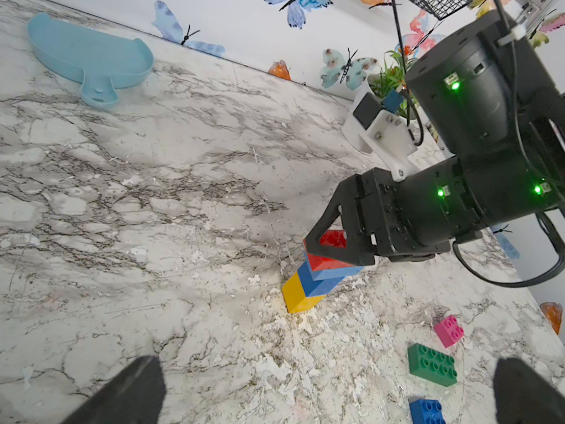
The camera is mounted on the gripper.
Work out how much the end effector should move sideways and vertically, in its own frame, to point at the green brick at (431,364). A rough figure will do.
Right 137 mm, down 313 mm

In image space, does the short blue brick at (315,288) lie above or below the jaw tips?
Above

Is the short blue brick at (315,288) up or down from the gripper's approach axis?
Down

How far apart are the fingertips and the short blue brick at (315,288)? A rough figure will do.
266 mm

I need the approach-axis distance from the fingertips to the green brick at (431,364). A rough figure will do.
229 mm

